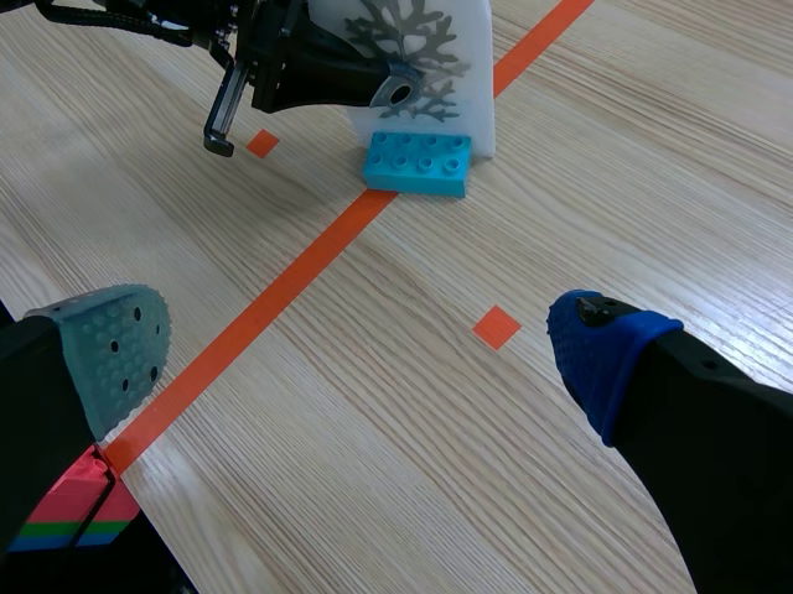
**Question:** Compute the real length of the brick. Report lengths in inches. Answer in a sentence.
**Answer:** The longest visible dimension of the brick is 2.6 in.

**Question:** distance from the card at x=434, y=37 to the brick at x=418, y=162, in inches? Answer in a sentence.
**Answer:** Going straight from the card to the brick covers 3.1 in.

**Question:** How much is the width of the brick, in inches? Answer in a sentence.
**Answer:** In reality, the brick is 1.5 in wide.

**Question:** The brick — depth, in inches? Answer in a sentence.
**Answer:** The distance from the camera to the brick comes out to 12.0 in.

